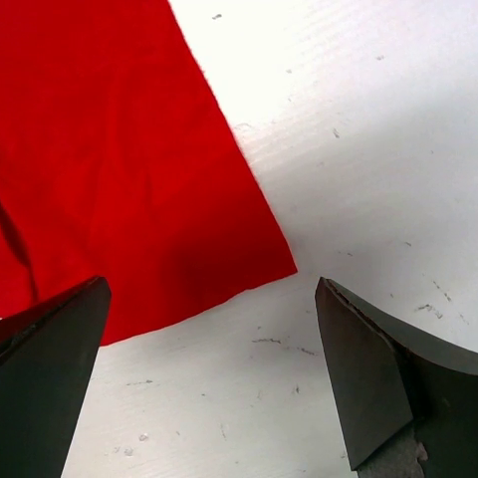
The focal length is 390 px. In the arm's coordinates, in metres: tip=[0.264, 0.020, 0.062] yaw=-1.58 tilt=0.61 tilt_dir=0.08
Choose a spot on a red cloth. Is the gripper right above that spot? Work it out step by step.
Red cloth: at (74, 151)
Spot straight below the gripper: (223, 249)
Gap right in the picture ≈ -0.071 m
Gap up in the picture ≈ 0.048 m
Picture right, in the arm's axes = (cos(yaw), sin(yaw)) = (cos(-1.58), sin(-1.58)) = (-0.009, -1.000)
Picture up, in the arm's axes = (-sin(yaw), cos(yaw)) = (1.000, -0.009)
Move = gap right × picture right + gap up × picture up = -0.071 × (-0.009, -1.000) + 0.048 × (1.000, -0.009) = (0.049, 0.071) m
New position = tip + move = (0.264, 0.020) + (0.049, 0.071) = (0.313, 0.091) m
Distance to move = √(0.049² + 0.071²) = 0.086 m
Lined up (within 0.02 m)? 0.086 ≥ 0.02, so no
